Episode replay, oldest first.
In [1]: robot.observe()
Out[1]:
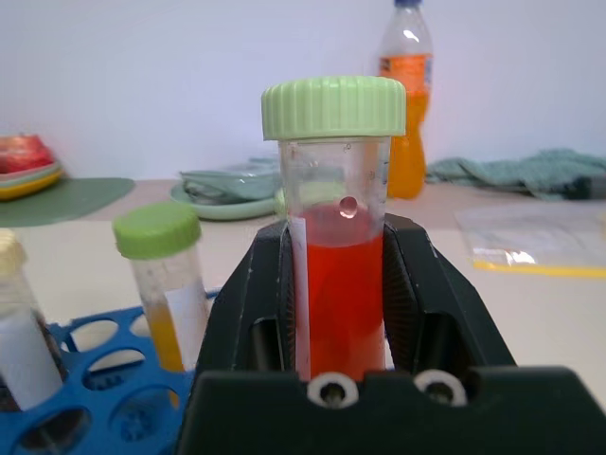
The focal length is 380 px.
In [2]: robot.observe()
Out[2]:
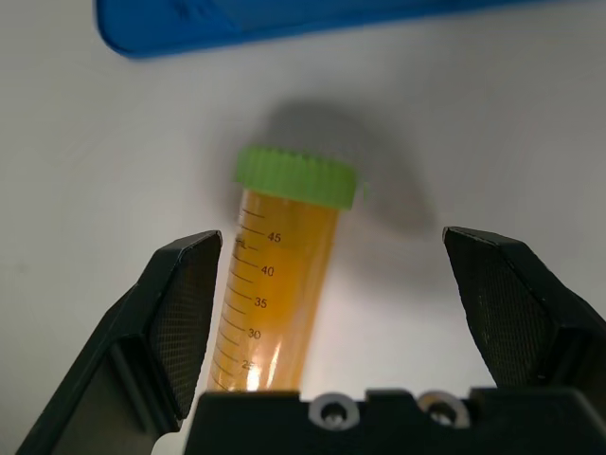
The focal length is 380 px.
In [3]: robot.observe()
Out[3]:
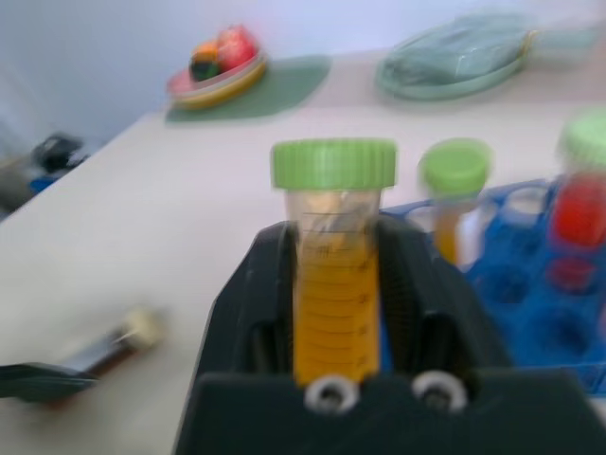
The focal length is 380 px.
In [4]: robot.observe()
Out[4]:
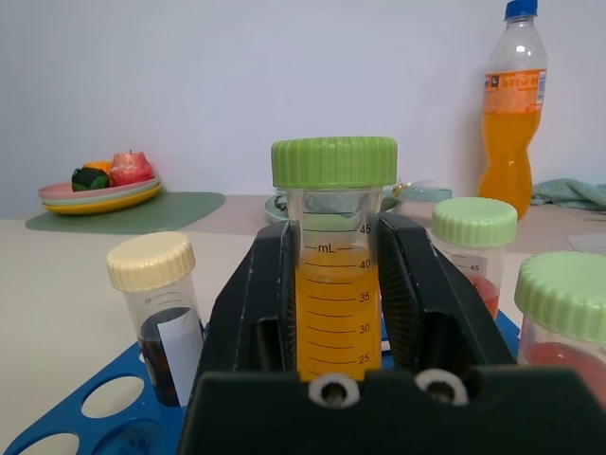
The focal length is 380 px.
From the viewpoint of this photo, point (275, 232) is 102 millimetres away.
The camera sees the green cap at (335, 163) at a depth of 92 millimetres.
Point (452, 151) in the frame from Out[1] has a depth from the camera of 539 millimetres.
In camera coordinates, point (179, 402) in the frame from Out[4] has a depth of 164 millimetres.
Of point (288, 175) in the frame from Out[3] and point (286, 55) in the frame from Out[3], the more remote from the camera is point (286, 55) in the frame from Out[3].
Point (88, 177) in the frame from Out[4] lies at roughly 623 millimetres from the camera.
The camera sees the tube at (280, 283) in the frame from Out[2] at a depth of 109 millimetres.
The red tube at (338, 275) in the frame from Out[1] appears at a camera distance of 84 millimetres.
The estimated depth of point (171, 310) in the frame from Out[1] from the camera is 160 millimetres.
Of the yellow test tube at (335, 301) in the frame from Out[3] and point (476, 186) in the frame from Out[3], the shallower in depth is the yellow test tube at (335, 301) in the frame from Out[3].
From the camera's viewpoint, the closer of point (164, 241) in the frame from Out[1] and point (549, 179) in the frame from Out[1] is point (164, 241) in the frame from Out[1].
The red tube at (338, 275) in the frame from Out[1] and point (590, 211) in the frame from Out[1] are 450 millimetres apart.
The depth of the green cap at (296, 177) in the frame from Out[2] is 102 millimetres.
